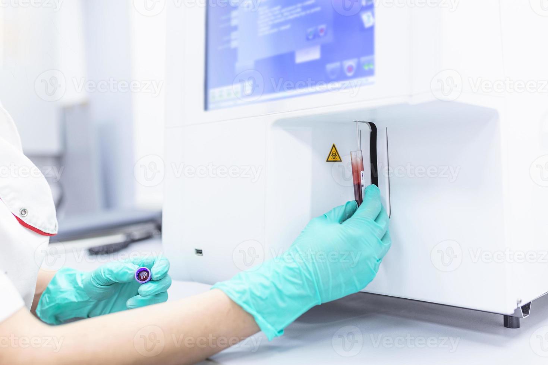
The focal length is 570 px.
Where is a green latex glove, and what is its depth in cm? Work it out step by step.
Location: (316, 265)
Opposite edges: (247, 311), (387, 216)
Span in the image = √((387 − 247)² + (311 − 216)²) = 169 px
Actual span ≈ 18.0 cm
Distance from the camera = focal length × actual span ÷ span in the image = 570 × 18.0 ÷ 169 = 60.7 cm
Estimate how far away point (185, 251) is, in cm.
82.3
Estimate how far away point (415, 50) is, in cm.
56.5
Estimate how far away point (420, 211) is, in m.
0.639
